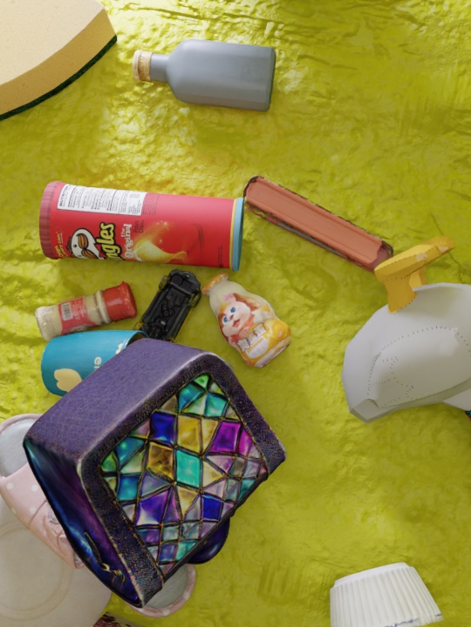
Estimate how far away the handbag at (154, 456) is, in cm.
78.1
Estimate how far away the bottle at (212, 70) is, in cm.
92.4
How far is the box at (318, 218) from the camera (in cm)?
89.6
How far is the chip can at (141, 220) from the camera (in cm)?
88.3
